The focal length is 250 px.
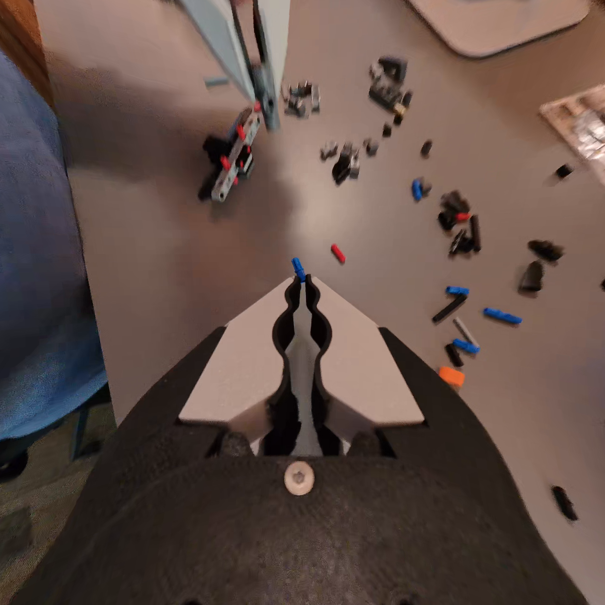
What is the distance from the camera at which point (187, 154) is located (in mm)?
230

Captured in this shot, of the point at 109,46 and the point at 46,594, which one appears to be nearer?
the point at 46,594

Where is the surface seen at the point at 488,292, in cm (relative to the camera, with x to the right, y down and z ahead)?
(14.1, -0.8, 19.2)

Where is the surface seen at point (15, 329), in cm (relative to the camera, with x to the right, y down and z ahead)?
(-18.9, 1.8, 16.7)

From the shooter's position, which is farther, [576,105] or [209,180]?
[576,105]

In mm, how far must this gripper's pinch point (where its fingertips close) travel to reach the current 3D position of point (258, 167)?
134

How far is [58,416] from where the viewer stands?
294mm

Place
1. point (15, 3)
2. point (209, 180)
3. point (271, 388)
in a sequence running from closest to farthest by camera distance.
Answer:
point (271, 388) < point (209, 180) < point (15, 3)

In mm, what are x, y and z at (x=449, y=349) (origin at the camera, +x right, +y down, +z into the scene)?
(102, 33, 177)

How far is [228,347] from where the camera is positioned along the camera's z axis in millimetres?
85

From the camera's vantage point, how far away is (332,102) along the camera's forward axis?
0.805 feet

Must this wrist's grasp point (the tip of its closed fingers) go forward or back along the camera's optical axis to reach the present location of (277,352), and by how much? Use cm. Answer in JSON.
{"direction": "back", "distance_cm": 6.9}

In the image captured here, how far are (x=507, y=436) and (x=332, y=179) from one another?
22.8 cm

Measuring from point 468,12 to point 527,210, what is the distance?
24.5cm

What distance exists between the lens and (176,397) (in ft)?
0.226

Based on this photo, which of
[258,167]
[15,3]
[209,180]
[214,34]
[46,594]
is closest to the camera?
[46,594]

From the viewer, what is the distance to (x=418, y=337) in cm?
18.3

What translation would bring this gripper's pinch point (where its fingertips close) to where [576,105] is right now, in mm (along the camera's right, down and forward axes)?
(259, -172, 88)

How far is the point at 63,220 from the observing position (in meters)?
0.191

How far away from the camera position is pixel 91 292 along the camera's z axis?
0.194 meters

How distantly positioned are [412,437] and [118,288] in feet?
0.716

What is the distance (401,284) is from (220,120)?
0.226 m

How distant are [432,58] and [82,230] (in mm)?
371

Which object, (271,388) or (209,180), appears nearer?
(271,388)

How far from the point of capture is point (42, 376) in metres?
0.207

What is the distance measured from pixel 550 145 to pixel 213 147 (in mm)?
296

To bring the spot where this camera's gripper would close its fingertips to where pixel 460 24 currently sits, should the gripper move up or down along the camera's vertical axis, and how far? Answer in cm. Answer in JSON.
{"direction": "up", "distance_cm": 28.0}
